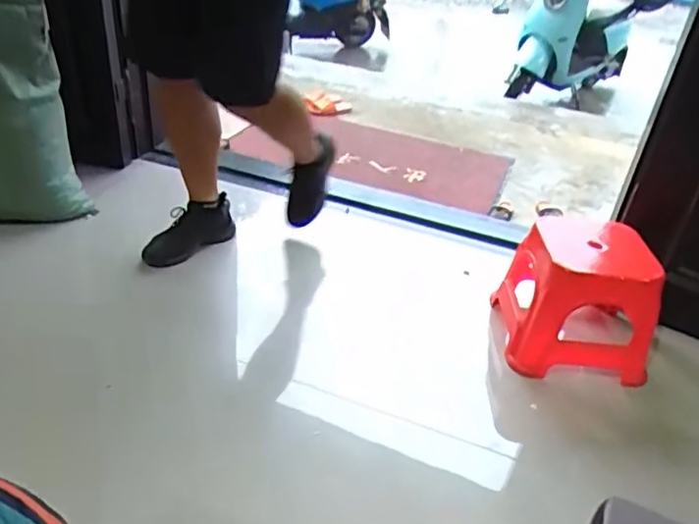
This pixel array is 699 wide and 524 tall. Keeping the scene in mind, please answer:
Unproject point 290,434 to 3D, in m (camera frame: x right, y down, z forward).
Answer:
(-0.202, 0.585, 2.014)

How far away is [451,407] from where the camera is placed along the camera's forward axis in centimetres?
221.0

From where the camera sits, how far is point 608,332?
1.551 metres

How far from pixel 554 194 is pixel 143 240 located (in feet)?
5.182

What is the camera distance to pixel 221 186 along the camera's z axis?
2.443 meters

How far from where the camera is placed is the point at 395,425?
207.7cm

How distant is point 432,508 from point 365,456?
276 millimetres

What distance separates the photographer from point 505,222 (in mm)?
2026

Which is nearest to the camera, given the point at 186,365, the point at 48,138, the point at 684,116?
the point at 684,116

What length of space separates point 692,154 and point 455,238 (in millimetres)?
780

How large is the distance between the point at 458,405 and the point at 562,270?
106.7 centimetres

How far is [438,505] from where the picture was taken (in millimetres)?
1946

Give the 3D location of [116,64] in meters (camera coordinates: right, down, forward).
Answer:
(-0.829, -0.703, 2.109)

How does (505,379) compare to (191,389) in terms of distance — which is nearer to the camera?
(505,379)

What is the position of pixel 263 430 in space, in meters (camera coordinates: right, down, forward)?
(-0.292, 0.572, 2.015)

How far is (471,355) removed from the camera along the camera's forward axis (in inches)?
85.35

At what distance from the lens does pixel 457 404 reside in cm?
219.8

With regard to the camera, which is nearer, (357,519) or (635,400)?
(635,400)

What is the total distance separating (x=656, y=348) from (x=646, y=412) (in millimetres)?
162

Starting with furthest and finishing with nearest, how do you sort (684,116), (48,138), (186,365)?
(186,365) > (48,138) > (684,116)

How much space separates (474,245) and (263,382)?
821 millimetres

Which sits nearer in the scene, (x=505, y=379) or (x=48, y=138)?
(x=505, y=379)

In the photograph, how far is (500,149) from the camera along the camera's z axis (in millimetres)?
2524
